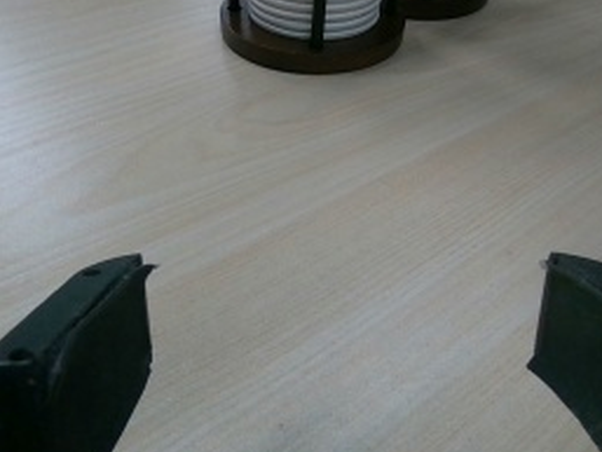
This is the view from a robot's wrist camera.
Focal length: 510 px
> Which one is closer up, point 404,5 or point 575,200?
Point 575,200.
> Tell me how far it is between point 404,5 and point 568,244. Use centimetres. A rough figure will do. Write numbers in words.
Twenty centimetres.
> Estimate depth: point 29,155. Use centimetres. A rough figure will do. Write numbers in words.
Twenty-one centimetres.
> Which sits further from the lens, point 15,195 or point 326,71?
Point 326,71.
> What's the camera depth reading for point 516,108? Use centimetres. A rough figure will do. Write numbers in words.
Twenty-six centimetres.
